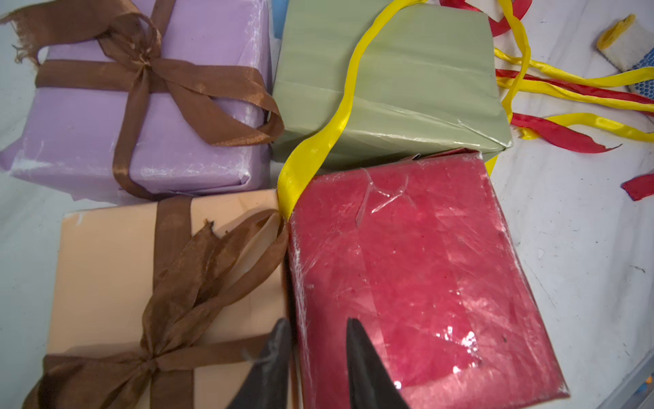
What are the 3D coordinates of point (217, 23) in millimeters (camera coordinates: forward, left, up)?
(156, 71, 113)

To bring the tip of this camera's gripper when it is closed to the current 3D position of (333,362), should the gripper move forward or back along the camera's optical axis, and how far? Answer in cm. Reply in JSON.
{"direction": "forward", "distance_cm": 1.8}

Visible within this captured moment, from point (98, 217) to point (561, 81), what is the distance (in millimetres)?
440

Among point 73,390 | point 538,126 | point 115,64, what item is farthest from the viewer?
point 538,126

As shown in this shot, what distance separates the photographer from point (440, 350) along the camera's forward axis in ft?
0.39

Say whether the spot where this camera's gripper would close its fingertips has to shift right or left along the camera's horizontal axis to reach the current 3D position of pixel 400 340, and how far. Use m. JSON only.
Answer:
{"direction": "right", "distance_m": 0.040}

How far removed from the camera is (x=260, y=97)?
0.457ft

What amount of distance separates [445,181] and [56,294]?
227 mm

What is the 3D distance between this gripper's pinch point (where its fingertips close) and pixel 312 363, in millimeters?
31

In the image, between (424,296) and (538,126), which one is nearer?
(424,296)

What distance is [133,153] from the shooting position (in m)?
0.13

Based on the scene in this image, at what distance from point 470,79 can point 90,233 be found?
26.9 centimetres

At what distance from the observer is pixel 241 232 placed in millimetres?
131

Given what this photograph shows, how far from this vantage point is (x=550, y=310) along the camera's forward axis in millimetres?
202

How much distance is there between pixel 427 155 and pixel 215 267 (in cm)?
15.7

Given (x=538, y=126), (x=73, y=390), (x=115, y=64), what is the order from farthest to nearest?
(x=538, y=126)
(x=115, y=64)
(x=73, y=390)

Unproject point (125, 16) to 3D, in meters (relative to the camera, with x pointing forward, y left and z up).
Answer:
(0.135, 0.116, 0.102)

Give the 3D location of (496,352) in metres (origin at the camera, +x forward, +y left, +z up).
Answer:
(0.119, -0.091, -0.073)

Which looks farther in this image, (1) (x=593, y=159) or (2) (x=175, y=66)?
(1) (x=593, y=159)

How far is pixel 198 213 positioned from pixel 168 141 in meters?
0.04

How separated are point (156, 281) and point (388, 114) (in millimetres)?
173

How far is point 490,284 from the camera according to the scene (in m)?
0.13

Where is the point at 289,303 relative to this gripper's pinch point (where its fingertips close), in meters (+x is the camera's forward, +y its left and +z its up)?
(0.037, 0.019, -0.004)

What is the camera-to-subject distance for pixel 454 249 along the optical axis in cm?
13.1

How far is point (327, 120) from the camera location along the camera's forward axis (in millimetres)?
159

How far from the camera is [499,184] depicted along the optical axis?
229mm

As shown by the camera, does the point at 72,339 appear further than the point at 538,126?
No
